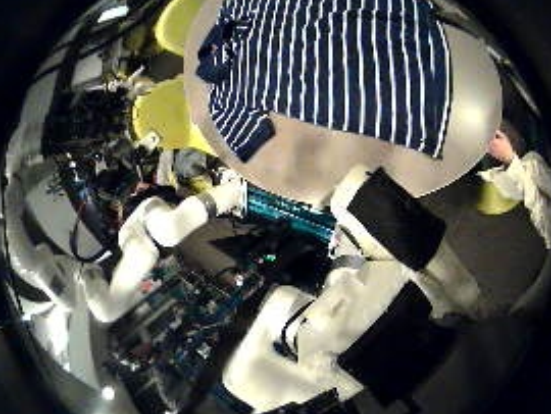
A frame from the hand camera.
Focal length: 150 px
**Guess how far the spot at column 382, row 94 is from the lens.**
19.4cm

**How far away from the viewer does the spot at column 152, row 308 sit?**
349.5cm

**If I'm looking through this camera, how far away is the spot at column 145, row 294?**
356.3cm

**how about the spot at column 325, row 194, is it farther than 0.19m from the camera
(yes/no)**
Yes

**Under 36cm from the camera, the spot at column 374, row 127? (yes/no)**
Yes

